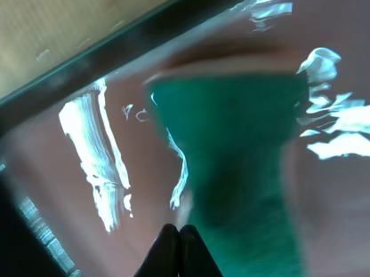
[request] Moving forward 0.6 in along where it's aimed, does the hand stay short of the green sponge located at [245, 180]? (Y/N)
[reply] Y
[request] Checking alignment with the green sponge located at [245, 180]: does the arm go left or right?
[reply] Right
